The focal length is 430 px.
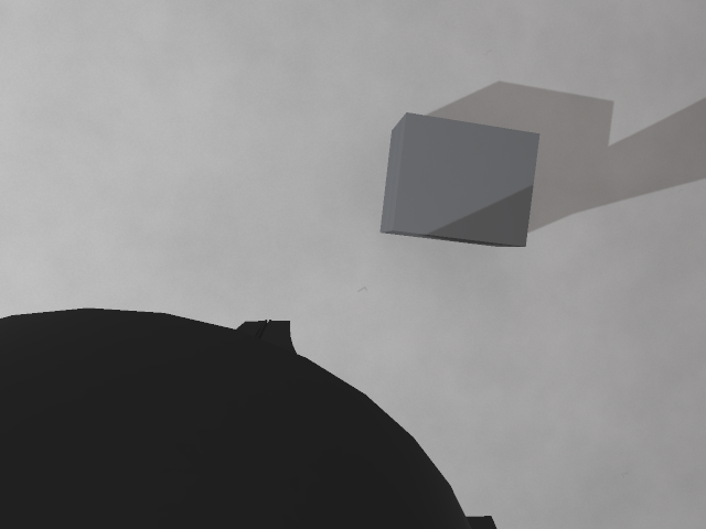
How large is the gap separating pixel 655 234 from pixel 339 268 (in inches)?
6.62

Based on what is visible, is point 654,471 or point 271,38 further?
point 654,471

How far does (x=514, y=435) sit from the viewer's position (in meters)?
0.220

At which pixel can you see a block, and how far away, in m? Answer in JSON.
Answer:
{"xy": [459, 182], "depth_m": 0.181}

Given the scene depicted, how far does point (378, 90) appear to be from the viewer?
20.3 centimetres

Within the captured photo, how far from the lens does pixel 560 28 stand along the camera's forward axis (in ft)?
0.701

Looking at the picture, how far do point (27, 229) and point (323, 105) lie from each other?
0.142 meters

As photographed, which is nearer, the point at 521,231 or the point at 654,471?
the point at 521,231

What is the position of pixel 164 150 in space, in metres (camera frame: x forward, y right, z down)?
(0.192, -0.084, -0.051)

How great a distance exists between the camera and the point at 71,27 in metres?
0.185

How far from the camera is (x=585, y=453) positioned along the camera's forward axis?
0.225m

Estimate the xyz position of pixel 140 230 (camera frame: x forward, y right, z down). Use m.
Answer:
(0.192, -0.095, -0.015)

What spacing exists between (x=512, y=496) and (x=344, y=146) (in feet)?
0.646

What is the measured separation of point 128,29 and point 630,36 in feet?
0.797

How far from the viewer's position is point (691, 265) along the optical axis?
22.9 cm

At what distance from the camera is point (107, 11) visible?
0.187 metres

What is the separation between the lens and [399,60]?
204 millimetres

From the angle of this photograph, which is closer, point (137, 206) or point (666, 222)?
point (137, 206)
